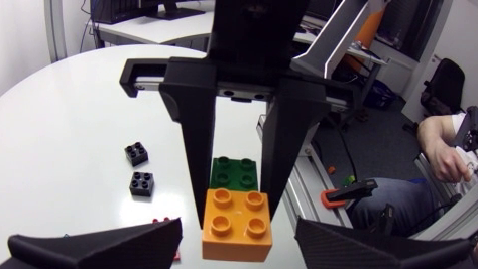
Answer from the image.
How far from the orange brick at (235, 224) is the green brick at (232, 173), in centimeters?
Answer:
3.5
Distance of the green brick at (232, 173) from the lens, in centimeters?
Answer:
13.7
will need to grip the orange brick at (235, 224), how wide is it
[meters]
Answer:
0.033
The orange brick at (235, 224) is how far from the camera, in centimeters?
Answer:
11.1
